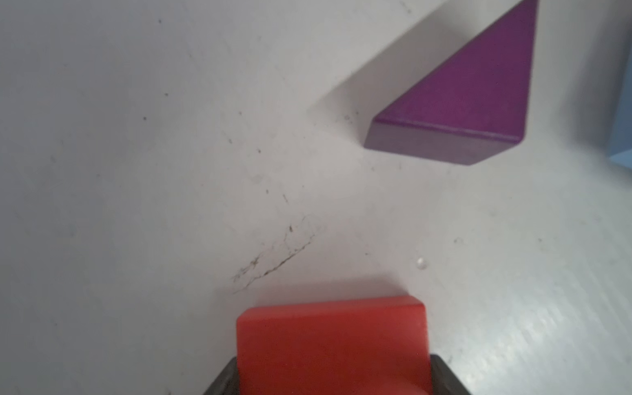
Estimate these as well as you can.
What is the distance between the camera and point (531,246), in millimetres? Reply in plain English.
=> I'd estimate 99 mm.
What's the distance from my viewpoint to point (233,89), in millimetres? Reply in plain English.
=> About 101 mm from the camera.
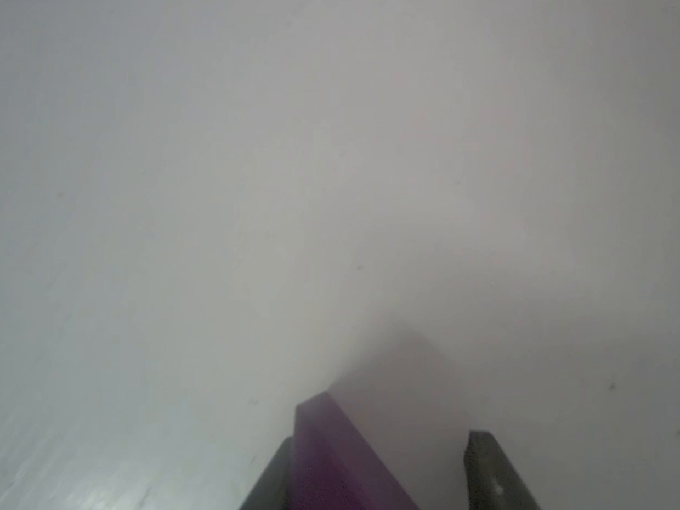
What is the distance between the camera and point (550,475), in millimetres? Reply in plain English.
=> I'd estimate 95 mm.
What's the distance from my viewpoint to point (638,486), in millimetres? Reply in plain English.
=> About 92 mm from the camera.
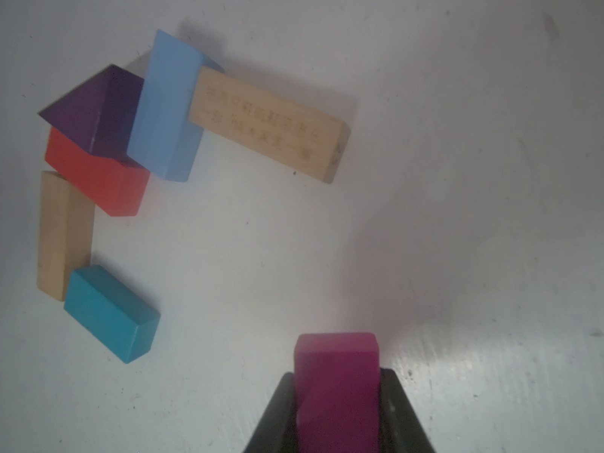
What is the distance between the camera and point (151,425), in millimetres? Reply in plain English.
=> I'd estimate 163 mm.
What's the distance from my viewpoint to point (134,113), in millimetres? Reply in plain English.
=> About 126 mm from the camera.
